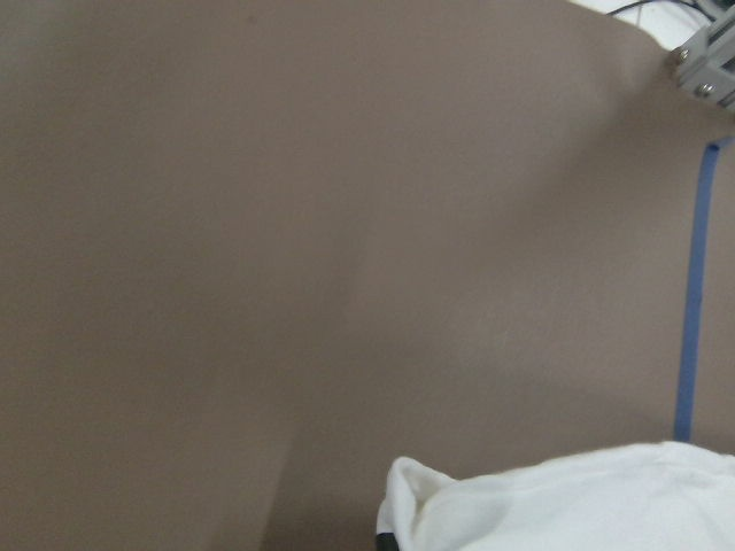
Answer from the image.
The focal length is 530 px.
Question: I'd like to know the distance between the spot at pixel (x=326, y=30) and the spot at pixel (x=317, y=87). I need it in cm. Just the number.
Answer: 3.7

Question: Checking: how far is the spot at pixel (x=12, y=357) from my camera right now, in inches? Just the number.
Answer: 7.8

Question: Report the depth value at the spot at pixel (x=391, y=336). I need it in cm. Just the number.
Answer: 23.9

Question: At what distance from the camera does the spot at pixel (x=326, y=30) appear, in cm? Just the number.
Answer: 28.2

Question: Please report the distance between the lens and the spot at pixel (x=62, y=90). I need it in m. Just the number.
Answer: 0.236

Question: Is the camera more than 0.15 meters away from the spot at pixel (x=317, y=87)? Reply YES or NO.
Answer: YES

